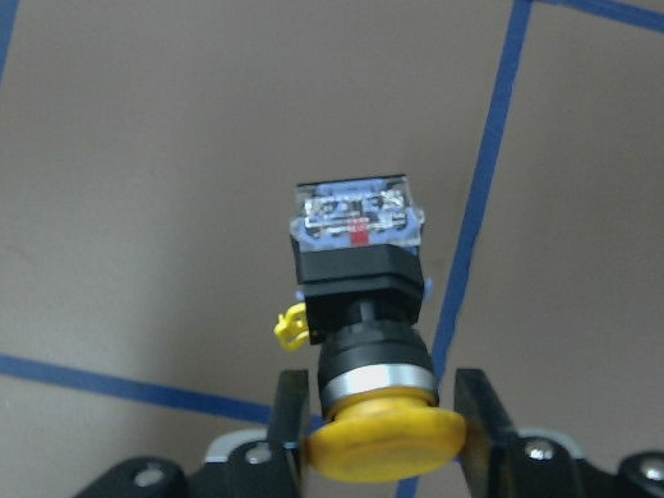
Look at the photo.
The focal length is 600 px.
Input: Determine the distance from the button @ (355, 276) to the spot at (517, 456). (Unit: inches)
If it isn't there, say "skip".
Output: 2.3 inches
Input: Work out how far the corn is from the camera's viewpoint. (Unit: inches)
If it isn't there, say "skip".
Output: skip
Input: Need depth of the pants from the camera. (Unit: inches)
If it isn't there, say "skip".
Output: skip
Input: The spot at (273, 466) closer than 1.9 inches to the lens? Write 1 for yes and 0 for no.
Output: 0
